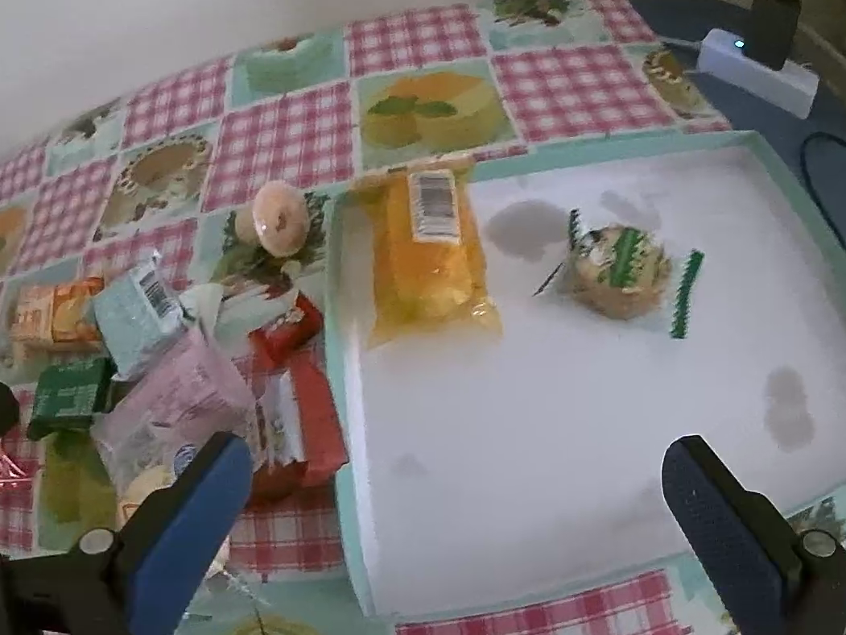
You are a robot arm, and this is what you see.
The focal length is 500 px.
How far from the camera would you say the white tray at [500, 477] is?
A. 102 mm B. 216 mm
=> B
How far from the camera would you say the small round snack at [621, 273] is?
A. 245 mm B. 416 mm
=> A
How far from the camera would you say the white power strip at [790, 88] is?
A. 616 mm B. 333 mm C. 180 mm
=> B
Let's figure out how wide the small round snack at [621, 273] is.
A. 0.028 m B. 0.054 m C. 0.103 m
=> B
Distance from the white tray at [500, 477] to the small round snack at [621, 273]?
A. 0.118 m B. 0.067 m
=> A
